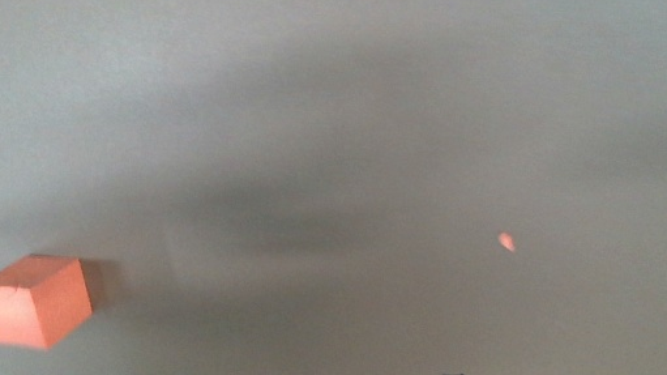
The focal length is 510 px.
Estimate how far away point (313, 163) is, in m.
0.373
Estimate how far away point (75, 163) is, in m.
0.432
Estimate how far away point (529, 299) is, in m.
0.365
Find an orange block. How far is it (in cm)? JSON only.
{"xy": [34, 298], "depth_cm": 42.3}
